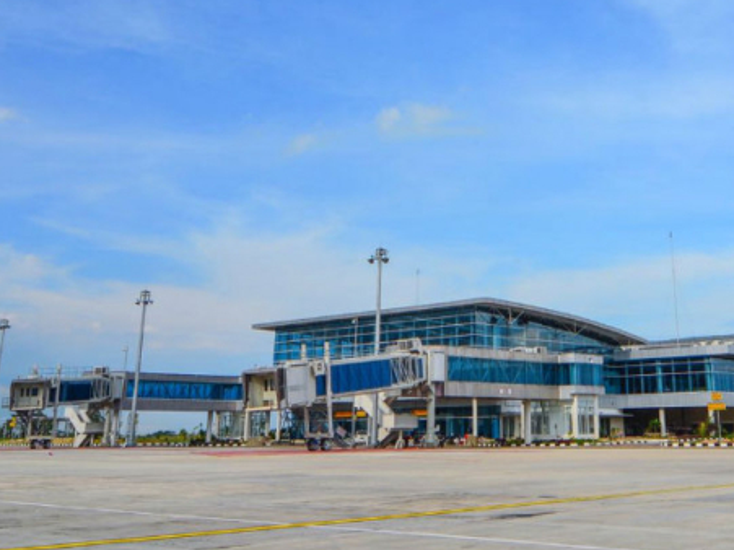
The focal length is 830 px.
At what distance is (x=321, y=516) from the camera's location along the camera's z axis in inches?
631

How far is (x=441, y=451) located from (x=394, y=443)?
46.0 ft

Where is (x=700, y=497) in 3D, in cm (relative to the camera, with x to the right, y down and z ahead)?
(775, 518, 1910)

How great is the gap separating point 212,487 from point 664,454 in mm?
34497

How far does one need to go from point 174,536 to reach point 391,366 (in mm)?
62967

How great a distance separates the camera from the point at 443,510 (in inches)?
669

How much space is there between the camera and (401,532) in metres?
13.3

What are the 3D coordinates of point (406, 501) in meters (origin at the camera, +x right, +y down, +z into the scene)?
(0.89, 5.16, 18.90)

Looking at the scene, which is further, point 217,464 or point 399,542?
point 217,464

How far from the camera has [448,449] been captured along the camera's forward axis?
70.3m

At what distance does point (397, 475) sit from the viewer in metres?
29.4

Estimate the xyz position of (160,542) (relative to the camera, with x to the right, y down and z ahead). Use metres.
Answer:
(-3.04, 3.96, 12.45)

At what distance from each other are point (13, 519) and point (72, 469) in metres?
20.3

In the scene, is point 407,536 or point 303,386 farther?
point 303,386

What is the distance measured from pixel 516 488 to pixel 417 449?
49.4 meters

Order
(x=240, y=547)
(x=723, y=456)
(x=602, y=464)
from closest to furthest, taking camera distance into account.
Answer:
(x=240, y=547) → (x=602, y=464) → (x=723, y=456)

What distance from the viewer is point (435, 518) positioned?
1546cm

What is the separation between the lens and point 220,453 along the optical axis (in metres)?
61.5

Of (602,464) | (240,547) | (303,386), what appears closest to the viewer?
(240,547)

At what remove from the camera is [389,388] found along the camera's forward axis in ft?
248

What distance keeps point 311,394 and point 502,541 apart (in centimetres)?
6461

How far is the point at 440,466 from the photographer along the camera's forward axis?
36618 mm

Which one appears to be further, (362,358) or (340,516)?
(362,358)
